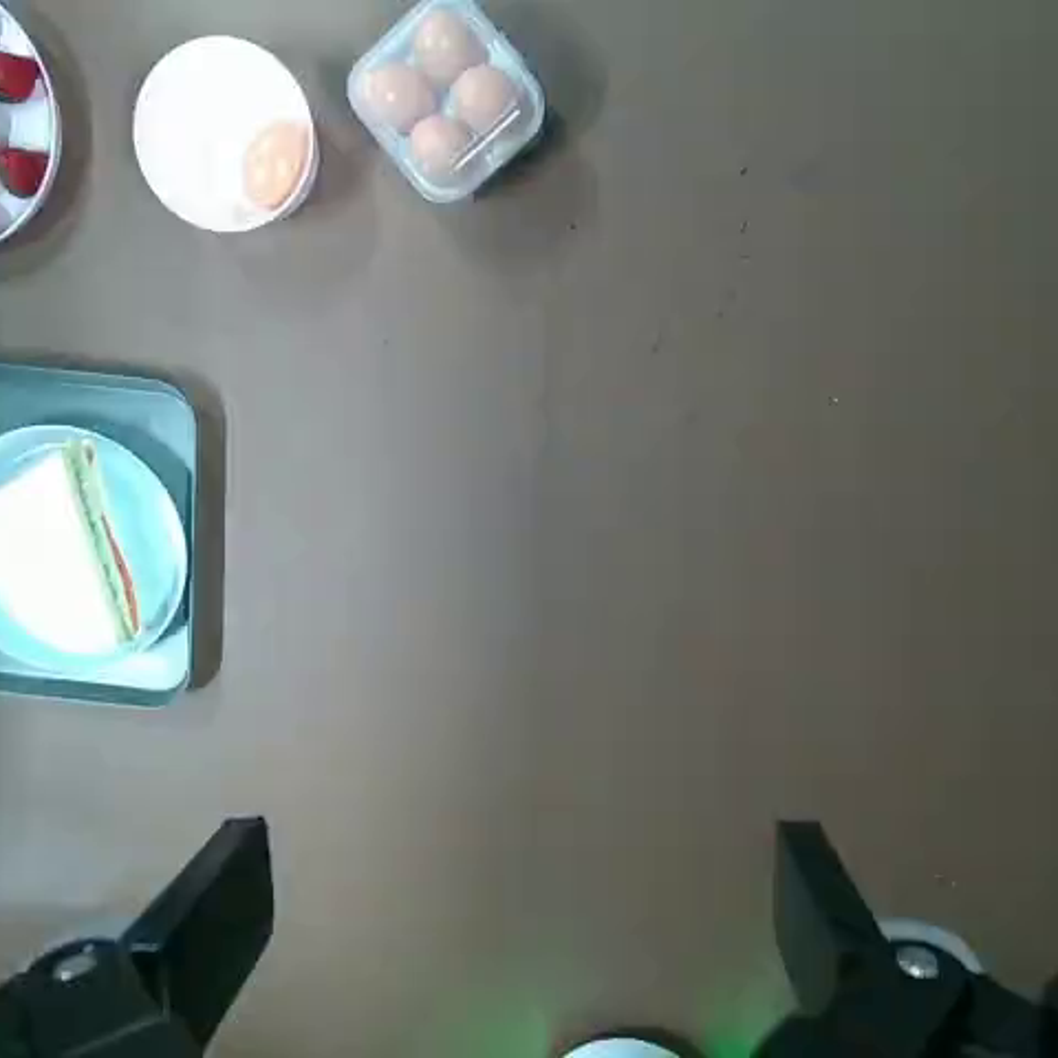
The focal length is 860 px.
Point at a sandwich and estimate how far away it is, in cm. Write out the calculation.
Position in the image: (40, 538)
Endpoints: (7, 485), (117, 648)
Span in pixels = sqrt((117 - 7)^2 + (648 - 485)^2) = 197 px
Real span: about 13.4 cm
Distance from the camera = focal length * real span / span in pixels = 860 * 13.4 / 197 = 58.5 cm
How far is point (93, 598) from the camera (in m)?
0.60
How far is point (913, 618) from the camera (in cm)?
62.8
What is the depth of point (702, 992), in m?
0.69
